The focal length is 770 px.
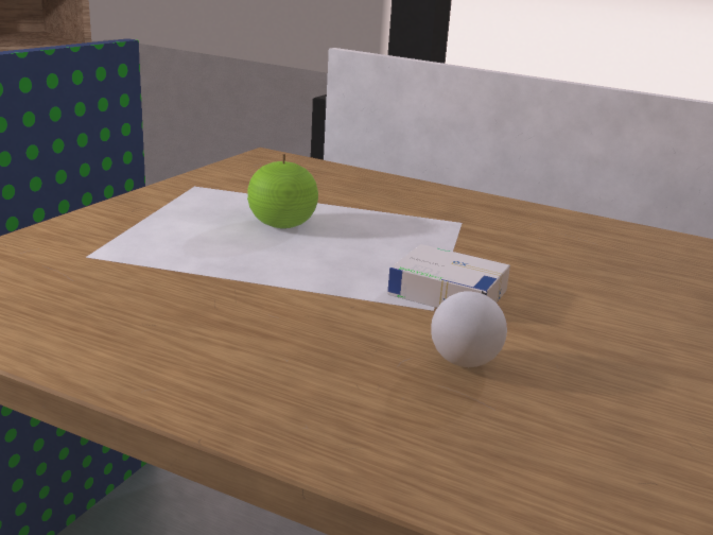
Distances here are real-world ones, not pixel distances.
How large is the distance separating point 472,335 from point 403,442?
100 mm

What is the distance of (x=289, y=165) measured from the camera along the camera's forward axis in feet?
2.649

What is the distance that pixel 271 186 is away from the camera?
788 millimetres

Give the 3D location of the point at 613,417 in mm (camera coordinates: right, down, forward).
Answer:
(178, 104, 526)

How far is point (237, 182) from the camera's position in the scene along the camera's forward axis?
38.24 inches

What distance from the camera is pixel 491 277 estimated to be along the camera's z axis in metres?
0.671

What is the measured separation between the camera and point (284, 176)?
2.595 feet

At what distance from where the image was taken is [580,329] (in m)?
0.649

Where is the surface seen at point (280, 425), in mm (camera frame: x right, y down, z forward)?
(-49, 101, 498)

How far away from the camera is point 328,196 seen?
3.084 feet

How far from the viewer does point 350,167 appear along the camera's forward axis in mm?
1069

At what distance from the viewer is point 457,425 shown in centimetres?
50.8

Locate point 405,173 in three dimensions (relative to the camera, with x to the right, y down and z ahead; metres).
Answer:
(0.082, -0.157, 1.285)

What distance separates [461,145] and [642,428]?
77.1 cm
